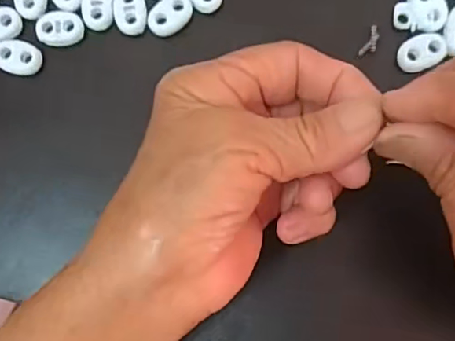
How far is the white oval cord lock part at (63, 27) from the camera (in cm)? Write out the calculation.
Opposite edges: (35, 29), (85, 29)
Real size ≈ 2.4 cm
Apparent size = 85 - 35 = 50 px
Focal length ≈ 530 px
Depth = focal length × real size / apparent size = 530 × 2.4 / 50 = 25.4 cm
